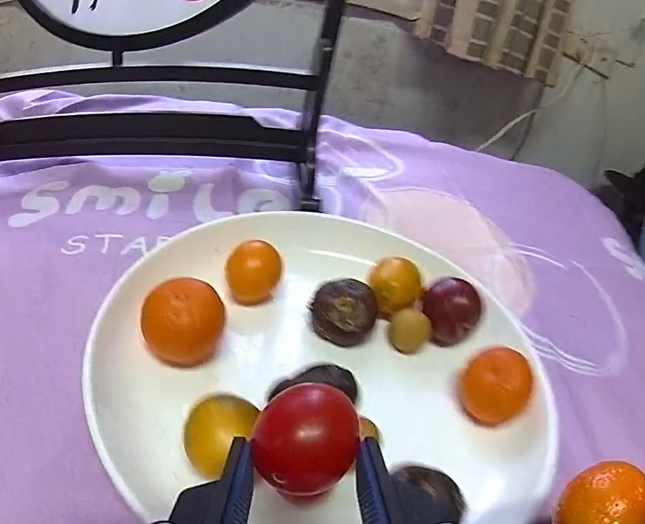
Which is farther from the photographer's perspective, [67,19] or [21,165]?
[21,165]

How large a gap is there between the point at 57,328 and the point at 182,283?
0.089m

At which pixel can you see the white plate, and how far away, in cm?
[310,235], 31.6 cm

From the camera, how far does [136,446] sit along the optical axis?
174 mm

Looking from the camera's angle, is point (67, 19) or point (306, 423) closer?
point (306, 423)

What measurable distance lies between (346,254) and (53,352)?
0.671ft

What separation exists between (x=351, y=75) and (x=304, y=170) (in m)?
0.711

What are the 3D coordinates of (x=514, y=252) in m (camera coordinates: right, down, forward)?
(0.177, -0.014, 0.387)

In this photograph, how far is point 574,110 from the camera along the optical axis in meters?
1.030

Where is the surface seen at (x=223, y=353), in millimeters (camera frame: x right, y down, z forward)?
(-55, 51, 241)

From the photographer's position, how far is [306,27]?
889 mm

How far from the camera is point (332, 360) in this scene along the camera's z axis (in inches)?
10.02

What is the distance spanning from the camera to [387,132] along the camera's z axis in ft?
1.750

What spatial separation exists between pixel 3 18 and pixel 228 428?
42.80 inches

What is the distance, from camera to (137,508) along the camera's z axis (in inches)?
5.34

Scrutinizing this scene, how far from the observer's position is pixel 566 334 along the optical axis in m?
0.317

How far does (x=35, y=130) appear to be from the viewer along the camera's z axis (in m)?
0.338

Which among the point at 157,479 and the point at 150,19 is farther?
the point at 150,19
